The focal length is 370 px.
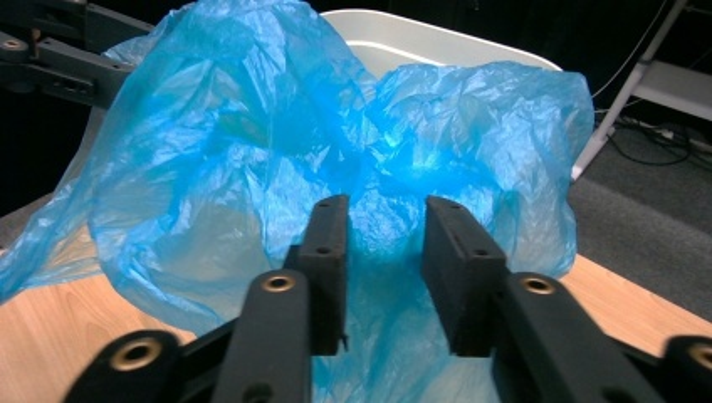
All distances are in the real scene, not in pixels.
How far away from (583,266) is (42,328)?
0.643 m

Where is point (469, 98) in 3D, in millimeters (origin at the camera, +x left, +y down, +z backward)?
(-52, -47, -166)

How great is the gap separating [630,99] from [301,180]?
205.1cm

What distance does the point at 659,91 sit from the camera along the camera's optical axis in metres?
1.425

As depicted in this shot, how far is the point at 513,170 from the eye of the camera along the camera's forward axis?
5.72 inches

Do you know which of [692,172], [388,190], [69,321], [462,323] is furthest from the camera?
[692,172]

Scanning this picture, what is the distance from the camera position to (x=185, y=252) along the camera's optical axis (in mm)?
132

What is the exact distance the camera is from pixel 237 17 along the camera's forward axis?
169 millimetres

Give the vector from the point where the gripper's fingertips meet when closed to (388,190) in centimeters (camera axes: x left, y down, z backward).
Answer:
(-0.4, -1.1, -2.6)

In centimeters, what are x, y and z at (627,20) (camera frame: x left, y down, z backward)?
(-115.2, -76.4, -153.5)

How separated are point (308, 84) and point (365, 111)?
0.030 metres

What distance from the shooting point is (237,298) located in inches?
5.63

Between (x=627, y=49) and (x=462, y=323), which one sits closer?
(x=462, y=323)

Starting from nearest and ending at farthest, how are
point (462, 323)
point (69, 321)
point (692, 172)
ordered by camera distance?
point (462, 323) → point (69, 321) → point (692, 172)

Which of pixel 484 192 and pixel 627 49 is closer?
pixel 484 192

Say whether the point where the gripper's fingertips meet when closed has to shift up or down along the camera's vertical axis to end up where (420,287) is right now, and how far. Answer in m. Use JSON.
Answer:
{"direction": "down", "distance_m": 0.023}

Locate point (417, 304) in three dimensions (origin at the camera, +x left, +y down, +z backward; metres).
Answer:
(-0.022, 0.037, -0.129)

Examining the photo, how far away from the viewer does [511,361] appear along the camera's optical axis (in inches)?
2.71

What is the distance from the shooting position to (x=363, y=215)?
0.124 metres

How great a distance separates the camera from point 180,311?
0.456 ft

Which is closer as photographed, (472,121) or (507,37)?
(472,121)

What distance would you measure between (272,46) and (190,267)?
0.104 m

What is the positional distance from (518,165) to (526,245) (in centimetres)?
3.4

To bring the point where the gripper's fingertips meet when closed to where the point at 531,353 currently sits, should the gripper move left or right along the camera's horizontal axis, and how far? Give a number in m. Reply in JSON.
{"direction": "right", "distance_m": 0.020}

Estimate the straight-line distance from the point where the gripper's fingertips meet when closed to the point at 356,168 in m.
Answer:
0.053

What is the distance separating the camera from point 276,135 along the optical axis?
0.161m

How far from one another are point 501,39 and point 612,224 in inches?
41.25
